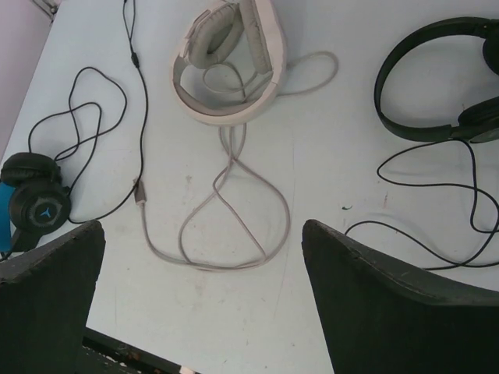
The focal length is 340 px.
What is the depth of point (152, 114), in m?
0.61
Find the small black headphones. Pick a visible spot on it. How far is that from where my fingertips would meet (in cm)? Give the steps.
Where the fingertips would meet: at (201, 227), depth: about 14.9 cm
Small black headphones: at (40, 204), depth: about 56.3 cm
Forward = object depth - fingertip depth = 56.3 - 14.9 = 41.4 cm
Right of the fingertips: about -27.3 cm
Down from the fingertips: about 1.1 cm
Total distance = sqrt(forward^2 + right^2 + down^2) = sqrt(41.4^2 + (-27.3)^2 + 1.1^2) = 49.6 cm
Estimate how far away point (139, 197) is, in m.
0.57
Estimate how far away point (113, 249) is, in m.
0.56
